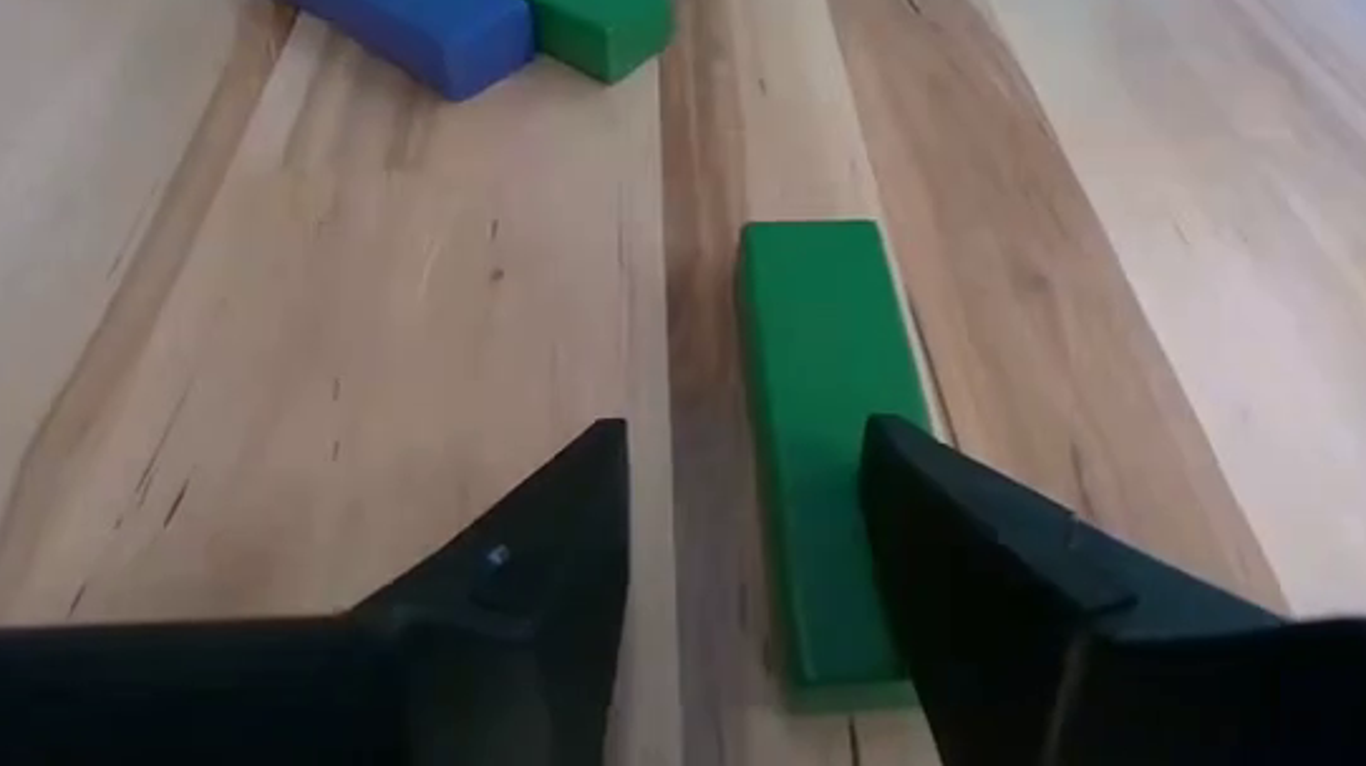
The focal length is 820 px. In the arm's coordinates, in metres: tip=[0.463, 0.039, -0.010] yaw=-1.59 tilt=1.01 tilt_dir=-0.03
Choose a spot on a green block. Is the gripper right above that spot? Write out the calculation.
Green block: pixel (601, 6)
Where the gripper would land: (770, 452)
Gap right in the picture: about -0.027 m
Gap up in the picture: about 0.071 m
Picture right, in the arm's axes = (cos(yaw), sin(yaw)) = (cos(-1.59), sin(-1.59)) = (-0.019, -1.000)
Picture up, in the arm's axes = (-sin(yaw), cos(yaw)) = (1.000, -0.019)
Move = gap right * picture right + gap up * picture up = -0.027 * (-0.019, -1.000) + 0.071 * (1.000, -0.019) = (0.072, 0.026) m
Goal = tip + move = (0.463, 0.039) + (0.072, 0.026) = (0.535, 0.065) m
Distance to move = sqrt(0.072^2 + 0.026^2) = 0.077 m
Lined up (within 0.02 m)? 0.077 >= 0.02, so no
